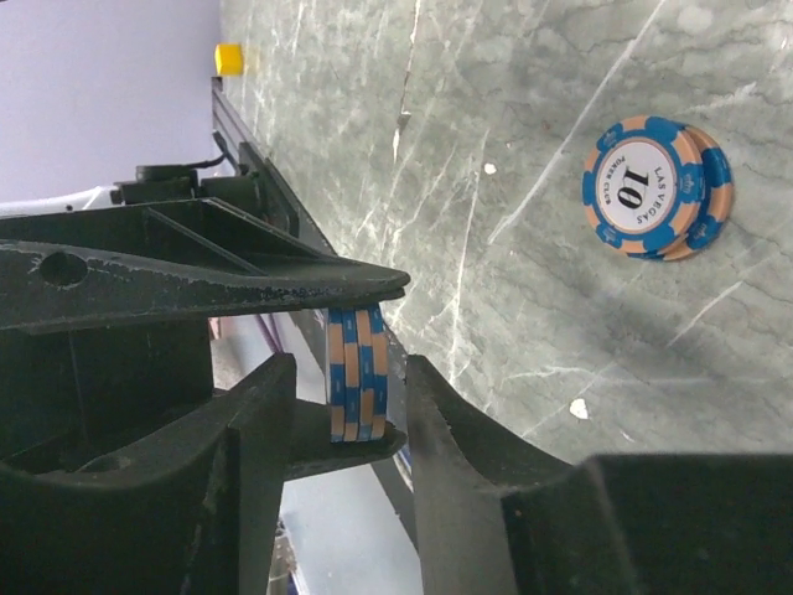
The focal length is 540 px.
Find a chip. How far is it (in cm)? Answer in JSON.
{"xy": [642, 179], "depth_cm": 15.6}
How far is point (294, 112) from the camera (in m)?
0.47
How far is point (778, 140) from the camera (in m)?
0.13
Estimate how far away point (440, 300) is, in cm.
29.0
